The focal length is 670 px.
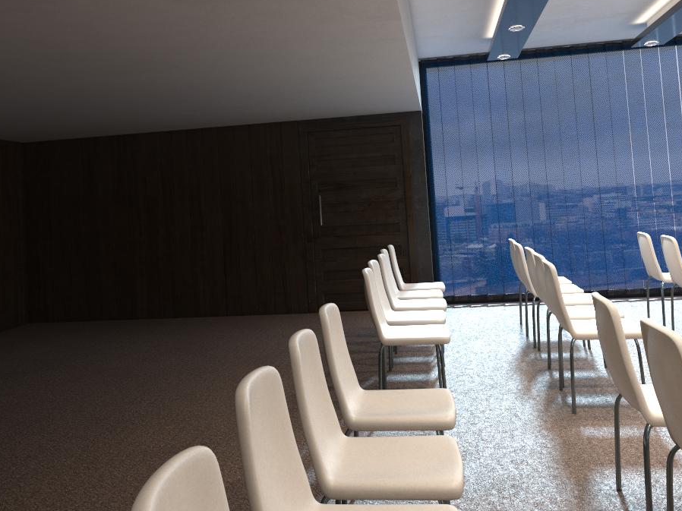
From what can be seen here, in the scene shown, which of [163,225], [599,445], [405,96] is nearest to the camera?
[599,445]

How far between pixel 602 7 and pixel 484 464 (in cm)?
493

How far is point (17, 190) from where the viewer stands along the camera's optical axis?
888cm

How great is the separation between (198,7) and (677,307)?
6257 mm

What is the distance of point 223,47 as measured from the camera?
4400 millimetres

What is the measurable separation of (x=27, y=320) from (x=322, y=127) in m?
4.77

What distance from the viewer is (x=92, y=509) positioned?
10.7 feet

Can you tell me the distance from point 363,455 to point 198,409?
2541 mm

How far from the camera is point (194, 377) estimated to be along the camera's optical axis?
5624 millimetres

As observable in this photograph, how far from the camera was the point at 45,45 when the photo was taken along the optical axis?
13.4ft

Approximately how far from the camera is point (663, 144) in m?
8.02

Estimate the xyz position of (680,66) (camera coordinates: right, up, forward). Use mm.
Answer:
(4121, 2282, 7879)

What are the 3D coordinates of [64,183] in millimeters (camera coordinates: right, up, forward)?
(-3754, 975, 8936)

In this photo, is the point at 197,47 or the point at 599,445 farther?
the point at 197,47

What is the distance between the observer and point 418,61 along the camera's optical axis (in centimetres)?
845

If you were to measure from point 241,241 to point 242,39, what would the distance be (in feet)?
15.2

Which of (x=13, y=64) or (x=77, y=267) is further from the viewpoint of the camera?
(x=77, y=267)

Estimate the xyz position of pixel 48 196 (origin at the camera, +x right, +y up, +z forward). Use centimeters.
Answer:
(-397, 80, 899)

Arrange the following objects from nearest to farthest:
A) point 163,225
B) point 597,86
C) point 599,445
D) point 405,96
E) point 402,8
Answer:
point 599,445, point 402,8, point 405,96, point 597,86, point 163,225

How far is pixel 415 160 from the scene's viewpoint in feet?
27.1

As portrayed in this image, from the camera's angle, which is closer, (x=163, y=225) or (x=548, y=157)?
(x=548, y=157)

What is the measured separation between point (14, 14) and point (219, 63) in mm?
1702

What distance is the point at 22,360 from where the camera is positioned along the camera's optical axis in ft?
22.1
